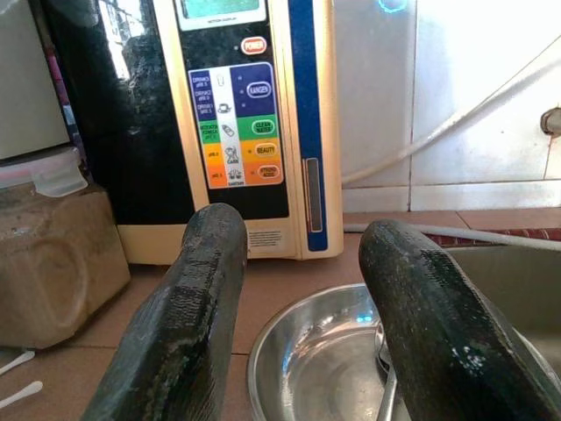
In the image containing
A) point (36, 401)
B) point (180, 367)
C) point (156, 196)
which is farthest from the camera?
point (156, 196)

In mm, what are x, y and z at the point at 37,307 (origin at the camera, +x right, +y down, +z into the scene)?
(-183, 73, 258)

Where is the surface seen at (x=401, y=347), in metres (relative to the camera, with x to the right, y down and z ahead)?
(0.026, 0.030, 0.075)

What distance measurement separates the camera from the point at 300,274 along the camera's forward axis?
35.5 centimetres

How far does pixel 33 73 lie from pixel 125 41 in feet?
0.265

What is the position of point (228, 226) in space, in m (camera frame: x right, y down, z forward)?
(-0.014, 0.005, 0.091)

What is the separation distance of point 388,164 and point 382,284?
39.9 cm

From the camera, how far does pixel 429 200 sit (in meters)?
0.476

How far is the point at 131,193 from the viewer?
333mm

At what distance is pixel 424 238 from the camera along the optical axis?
8.7 centimetres

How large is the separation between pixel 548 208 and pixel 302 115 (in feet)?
1.241

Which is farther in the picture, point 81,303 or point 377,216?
point 377,216

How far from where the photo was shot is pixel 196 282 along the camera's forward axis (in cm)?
6.6

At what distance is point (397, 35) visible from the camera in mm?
418

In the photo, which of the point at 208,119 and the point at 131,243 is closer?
the point at 208,119

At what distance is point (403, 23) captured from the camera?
413mm

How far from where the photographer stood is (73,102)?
310mm

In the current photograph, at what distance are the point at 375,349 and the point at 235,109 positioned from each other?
21.8cm

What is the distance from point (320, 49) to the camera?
0.897ft

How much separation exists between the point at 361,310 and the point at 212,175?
0.171m

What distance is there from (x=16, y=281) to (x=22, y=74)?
0.531ft

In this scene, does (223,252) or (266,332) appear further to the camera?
(266,332)

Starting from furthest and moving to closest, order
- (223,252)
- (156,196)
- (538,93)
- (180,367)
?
(538,93) > (156,196) > (223,252) > (180,367)
